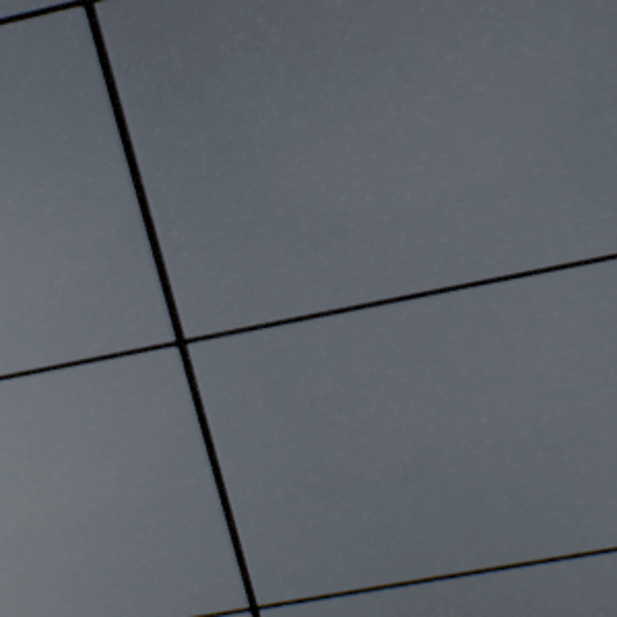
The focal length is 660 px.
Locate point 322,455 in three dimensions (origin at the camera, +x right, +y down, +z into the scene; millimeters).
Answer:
(18, 218, 1056)

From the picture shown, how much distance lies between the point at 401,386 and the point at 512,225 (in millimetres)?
285

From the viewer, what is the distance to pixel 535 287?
97 centimetres

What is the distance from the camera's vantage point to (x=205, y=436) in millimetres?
1032

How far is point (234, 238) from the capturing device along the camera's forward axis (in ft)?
3.01

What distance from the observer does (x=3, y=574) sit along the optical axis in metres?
1.11

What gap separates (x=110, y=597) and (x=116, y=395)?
0.37m

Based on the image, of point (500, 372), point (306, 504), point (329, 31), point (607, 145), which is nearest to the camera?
point (329, 31)

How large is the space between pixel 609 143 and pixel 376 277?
1.17 feet

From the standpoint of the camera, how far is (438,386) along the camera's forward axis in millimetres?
1022

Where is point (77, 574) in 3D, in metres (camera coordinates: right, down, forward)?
(-0.38, 0.43, 1.12)

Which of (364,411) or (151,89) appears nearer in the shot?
(151,89)

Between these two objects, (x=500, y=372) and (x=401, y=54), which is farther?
(x=500, y=372)

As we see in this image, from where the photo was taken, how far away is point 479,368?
101 centimetres

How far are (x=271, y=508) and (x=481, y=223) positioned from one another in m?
0.55

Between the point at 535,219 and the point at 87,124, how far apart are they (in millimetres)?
627

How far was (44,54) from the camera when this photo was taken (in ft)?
2.65

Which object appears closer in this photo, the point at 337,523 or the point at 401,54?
the point at 401,54

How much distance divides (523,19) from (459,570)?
85 centimetres

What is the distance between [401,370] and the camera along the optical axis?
1.01 metres

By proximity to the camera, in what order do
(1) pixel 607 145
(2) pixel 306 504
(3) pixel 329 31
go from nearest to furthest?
(3) pixel 329 31 → (1) pixel 607 145 → (2) pixel 306 504

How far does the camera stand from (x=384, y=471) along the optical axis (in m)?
1.07

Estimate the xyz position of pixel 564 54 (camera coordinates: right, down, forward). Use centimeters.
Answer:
(33, -33, 85)
